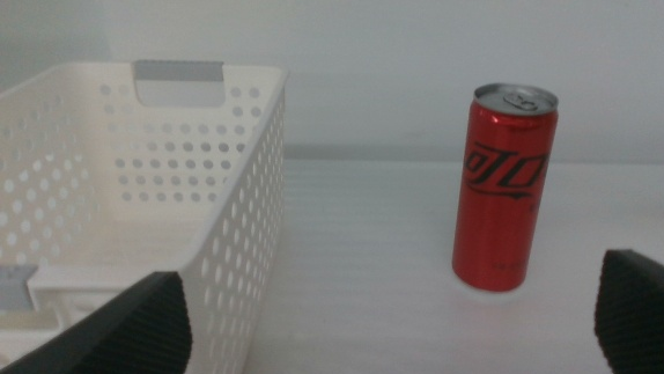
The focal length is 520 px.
Which side of the dustbin do I put my fingers on to slide it farther from the gripper, left or right, in the camera view?
right
From the wrist camera's view, which side of the dustbin faces away from the gripper: right or left?
left
